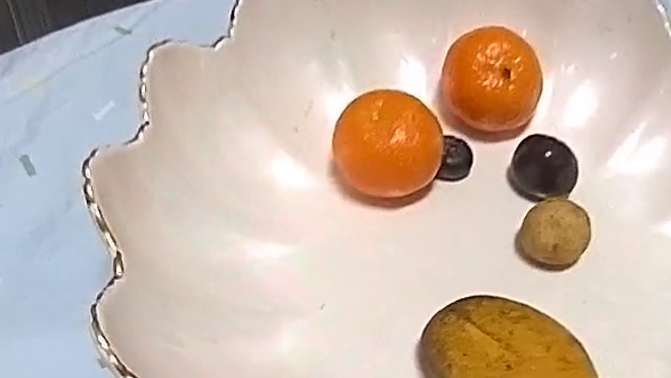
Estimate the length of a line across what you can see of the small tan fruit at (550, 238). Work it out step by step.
Actual size ≈ 2.9 cm
Edges: (532, 265), (576, 203)
Apparent size = √((576 − 532)² + (265 − 203)²) = 76 px
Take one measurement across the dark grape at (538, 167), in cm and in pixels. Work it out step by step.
Actual size ≈ 3.0 cm
Edges: (512, 154), (575, 186)
Apparent size = √((575 − 512)² + (186 − 154)²) = 71 px
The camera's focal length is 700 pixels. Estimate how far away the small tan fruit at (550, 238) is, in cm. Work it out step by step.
Distance from the camera = focal length × actual size ÷ apparent size = 700 × 2.9 ÷ 76 = 26.7 cm
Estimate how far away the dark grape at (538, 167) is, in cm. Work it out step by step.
Distance from the camera = focal length × actual size ÷ apparent size = 700 × 3.0 ÷ 71 = 29.6 cm
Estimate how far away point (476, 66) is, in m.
0.292
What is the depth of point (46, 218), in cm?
29.9
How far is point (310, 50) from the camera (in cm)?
30.6
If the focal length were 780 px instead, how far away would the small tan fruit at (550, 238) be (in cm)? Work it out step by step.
Distance from the camera = focal length × actual size ÷ apparent size = 780 × 2.9 ÷ 76 = 29.8 cm
